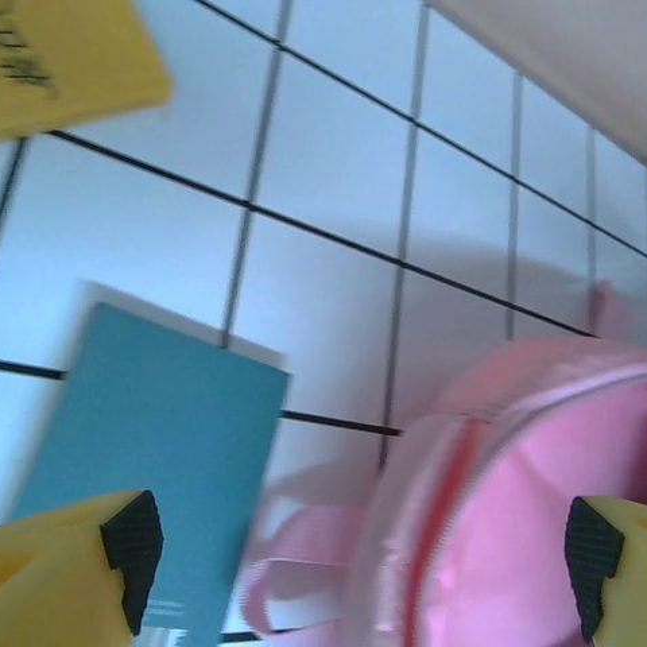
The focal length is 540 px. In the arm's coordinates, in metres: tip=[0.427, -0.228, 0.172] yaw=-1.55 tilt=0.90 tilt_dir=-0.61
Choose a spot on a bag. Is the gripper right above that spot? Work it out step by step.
Bag: pixel (442, 545)
Going straight down, the gripper lands at: (140, 479)
Gap right in the picture ≈ 0.086 m
Gap up in the picture ≈ -0.022 m
Picture right, in the arm's axes = (cos(yaw), sin(yaw)) = (cos(-1.55), sin(-1.55)) = (0.021, -1.000)
Picture up, in the arm's axes = (-sin(yaw), cos(yaw)) = (1.000, 0.021)
Move = gap right × picture right + gap up × picture up = 0.086 × (0.021, -1.000) + (-0.022) × (1.000, 0.021) = (-0.020, -0.086) m
Goal = tip + move = (0.427, -0.228) + (-0.020, -0.086) = (0.407, -0.314) m
Length of the move = √((-0.020)² + (-0.086)²) = 0.088 m
Lined up (within 0.02 m)? 0.088 ≥ 0.02, so no
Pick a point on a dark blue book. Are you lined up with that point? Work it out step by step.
Dark blue book: pixel (163, 411)
Going straight down, the gripper lands at: (140, 479)
Gap right in the picture ≈ 0.007 m
Gap up in the picture ≈ 0.027 m
Picture right, in the arm's axes = (cos(yaw), sin(yaw)) = (cos(-1.55), sin(-1.55)) = (0.021, -1.000)
Picture up, in the arm's axes = (-sin(yaw), cos(yaw)) = (1.000, 0.021)
Move = gap right × picture right + gap up × picture up = 0.007 × (0.021, -1.000) + 0.027 × (1.000, 0.021) = (0.027, -0.006) m
Goal = tip + move = (0.427, -0.228) + (0.027, -0.006) = (0.454, -0.234) m
Length of the move = √(0.027² + (-0.006)²) = 0.028 m
Lined up (within 0.02 m)? 0.028 ≥ 0.02, so no
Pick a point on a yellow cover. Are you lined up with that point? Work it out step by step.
Yellow cover: pixel (16, 68)
Going straight down, the gripper lands at: (140, 479)
Gap right in the picture ≈ -0.061 m
Gap up in the picture ≈ 0.157 m
Picture right, in the arm's axes = (cos(yaw), sin(yaw)) = (cos(-1.55), sin(-1.55)) = (0.021, -1.000)
Picture up, in the arm's axes = (-sin(yaw), cos(yaw)) = (1.000, 0.021)
Move = gap right × picture right + gap up × picture up = -0.061 × (0.021, -1.000) + 0.157 × (1.000, 0.021) = (0.156, 0.064) m
Goal = tip + move = (0.427, -0.228) + (0.156, 0.064) = (0.583, -0.164) m
Length of the move = √(0.156² + 0.064²) = 0.169 m
Lined up (within 0.02 m)? 0.169 ≥ 0.02, so no
